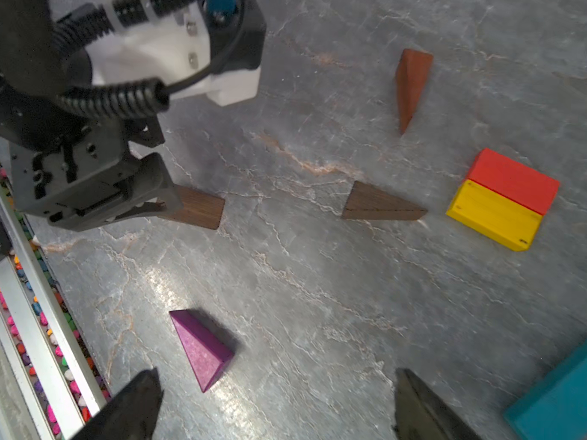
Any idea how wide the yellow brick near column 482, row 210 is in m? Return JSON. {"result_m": 0.03}
